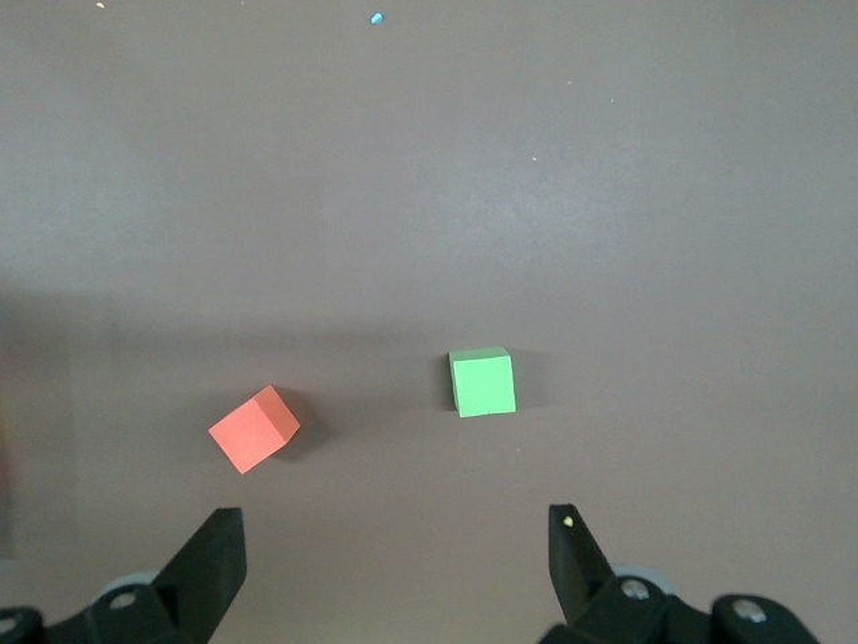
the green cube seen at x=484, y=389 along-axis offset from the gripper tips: 36.6 centimeters
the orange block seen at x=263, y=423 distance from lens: 53.8 centimeters
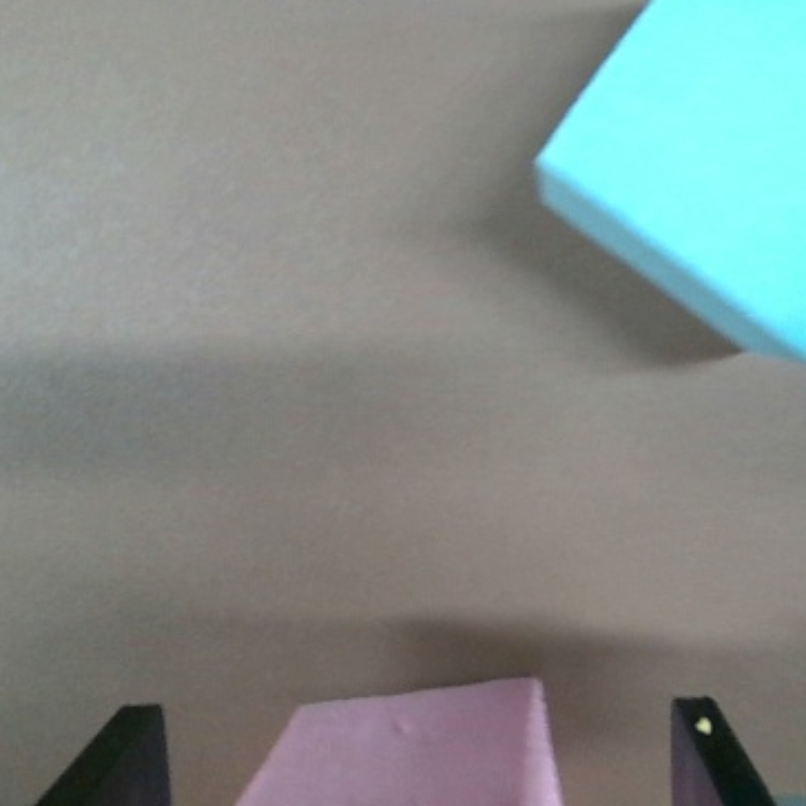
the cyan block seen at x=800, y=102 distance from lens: 14.1 centimeters
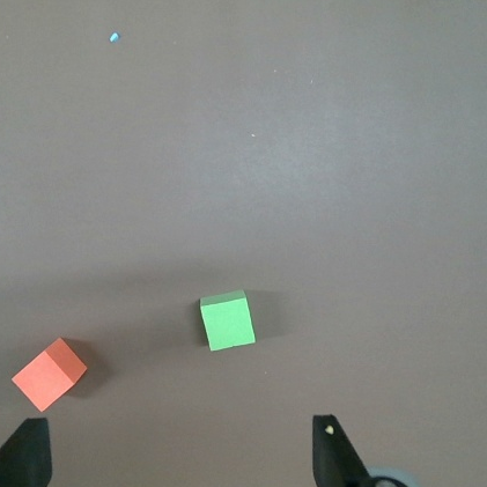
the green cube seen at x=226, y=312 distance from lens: 56.4 centimeters
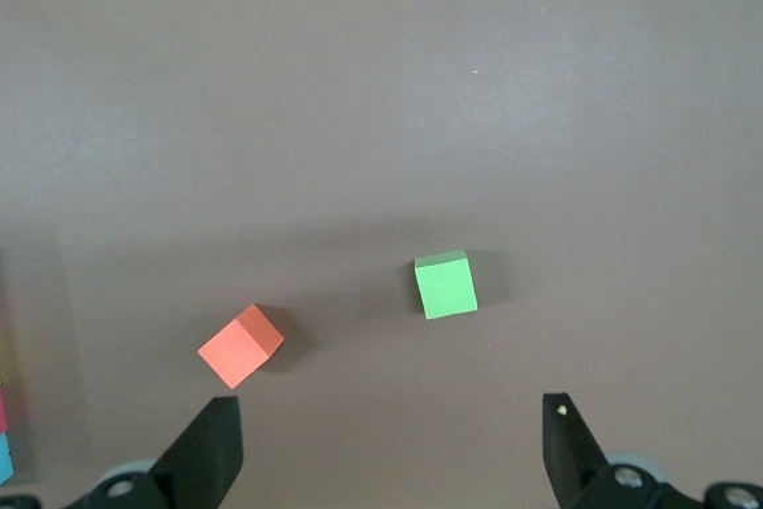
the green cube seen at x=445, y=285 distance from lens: 56.6 centimeters
